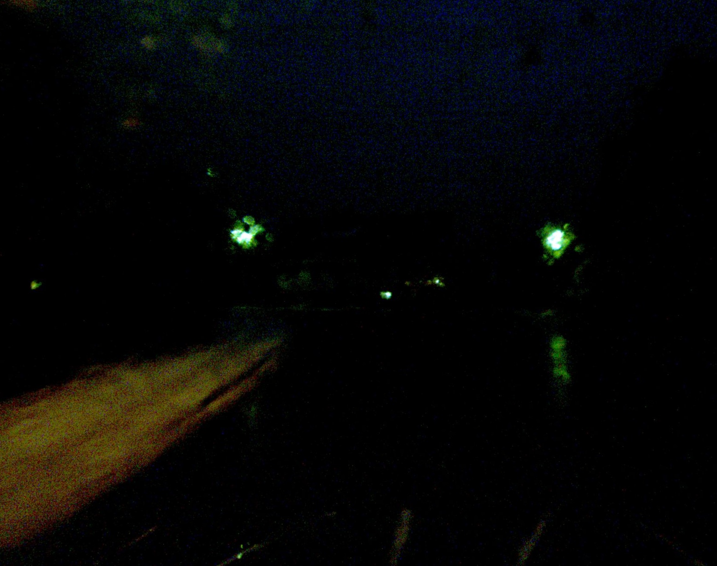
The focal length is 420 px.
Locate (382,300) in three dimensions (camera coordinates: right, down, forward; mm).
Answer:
(2461, 1657, 39072)

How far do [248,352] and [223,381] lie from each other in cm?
358

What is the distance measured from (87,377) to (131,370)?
103cm

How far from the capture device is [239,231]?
48450 mm

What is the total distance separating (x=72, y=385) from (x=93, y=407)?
5.35 ft

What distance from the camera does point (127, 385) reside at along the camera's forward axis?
7.33 m

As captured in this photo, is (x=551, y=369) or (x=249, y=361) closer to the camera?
(x=551, y=369)

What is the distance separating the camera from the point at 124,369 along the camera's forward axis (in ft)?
28.6

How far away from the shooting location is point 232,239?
44.5 meters

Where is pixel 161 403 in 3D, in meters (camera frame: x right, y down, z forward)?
(-2.81, 1.75, 6.44)

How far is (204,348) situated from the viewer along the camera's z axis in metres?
11.7

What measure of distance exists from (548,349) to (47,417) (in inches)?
386

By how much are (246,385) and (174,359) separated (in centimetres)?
245

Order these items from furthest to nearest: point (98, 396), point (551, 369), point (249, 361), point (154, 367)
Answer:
point (249, 361)
point (154, 367)
point (551, 369)
point (98, 396)

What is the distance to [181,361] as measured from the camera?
32.1 feet

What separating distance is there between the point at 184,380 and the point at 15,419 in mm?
2338

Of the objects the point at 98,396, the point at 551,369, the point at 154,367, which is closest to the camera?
the point at 98,396

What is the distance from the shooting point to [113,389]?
22.9ft

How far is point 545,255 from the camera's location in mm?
55204

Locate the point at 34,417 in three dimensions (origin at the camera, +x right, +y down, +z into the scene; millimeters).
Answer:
(-3978, 1685, 5716)

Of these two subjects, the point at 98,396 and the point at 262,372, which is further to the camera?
the point at 262,372

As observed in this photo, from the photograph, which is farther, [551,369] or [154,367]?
[154,367]

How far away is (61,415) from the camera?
578 centimetres
